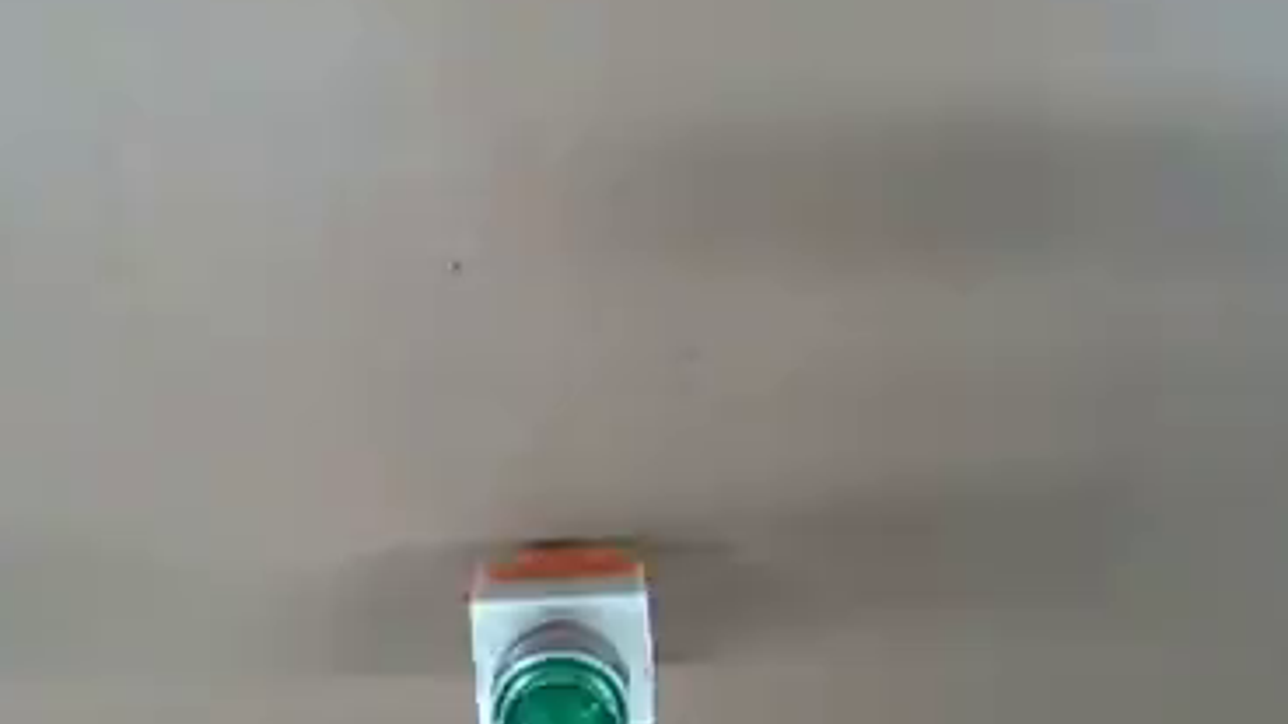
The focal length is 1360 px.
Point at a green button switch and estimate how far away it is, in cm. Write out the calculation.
Pixel: (558, 701)
Opposite edges: (502, 718), (624, 718)
Span in pixels = 624 - 502 = 122 px
True span ~ 2.3 cm
Distance = focal length * true span / span in pixels = 1360 * 2.3 / 122 = 25.6 cm
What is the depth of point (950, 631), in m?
0.334
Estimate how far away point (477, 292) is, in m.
0.314
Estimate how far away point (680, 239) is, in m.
0.312
